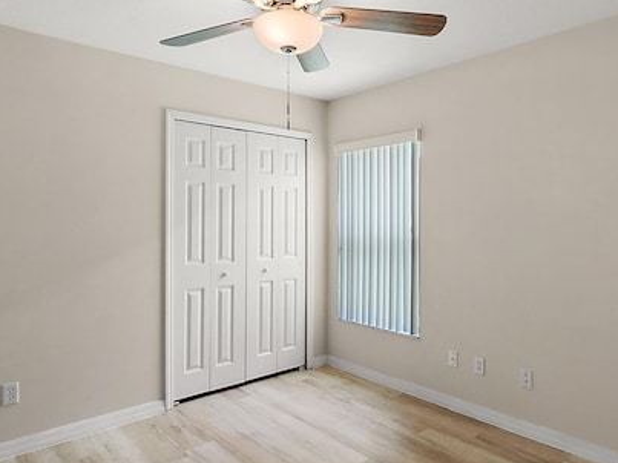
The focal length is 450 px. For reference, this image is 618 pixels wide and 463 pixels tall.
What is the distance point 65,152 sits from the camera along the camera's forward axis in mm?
3023

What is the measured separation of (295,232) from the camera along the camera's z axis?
4214 mm

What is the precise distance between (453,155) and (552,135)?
73 cm

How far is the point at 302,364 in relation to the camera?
4.26m

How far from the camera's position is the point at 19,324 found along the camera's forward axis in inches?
113

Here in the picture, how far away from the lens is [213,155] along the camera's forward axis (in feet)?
12.0

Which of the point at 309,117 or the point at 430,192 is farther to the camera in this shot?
the point at 309,117

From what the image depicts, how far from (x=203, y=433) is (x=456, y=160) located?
8.40 feet

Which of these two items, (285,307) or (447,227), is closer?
(447,227)

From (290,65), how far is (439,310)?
7.11ft

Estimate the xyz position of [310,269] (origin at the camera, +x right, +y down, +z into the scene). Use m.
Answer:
(0.03, 0.35, 4.30)

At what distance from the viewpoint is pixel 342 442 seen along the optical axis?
9.41 feet

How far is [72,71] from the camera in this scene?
3.03m

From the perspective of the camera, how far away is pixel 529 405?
286 centimetres

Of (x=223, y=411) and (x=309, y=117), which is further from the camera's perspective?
(x=309, y=117)

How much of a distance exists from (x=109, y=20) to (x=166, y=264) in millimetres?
1653

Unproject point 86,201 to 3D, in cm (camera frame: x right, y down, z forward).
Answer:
(-146, -20, 311)

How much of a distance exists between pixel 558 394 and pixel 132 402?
9.26 feet

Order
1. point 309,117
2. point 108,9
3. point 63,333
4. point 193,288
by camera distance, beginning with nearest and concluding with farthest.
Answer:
point 108,9 → point 63,333 → point 193,288 → point 309,117

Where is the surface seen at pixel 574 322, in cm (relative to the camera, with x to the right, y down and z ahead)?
(160, 55, 264)

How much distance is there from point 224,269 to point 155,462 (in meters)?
1.46

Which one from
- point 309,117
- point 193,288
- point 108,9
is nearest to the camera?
point 108,9

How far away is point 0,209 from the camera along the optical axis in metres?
2.82
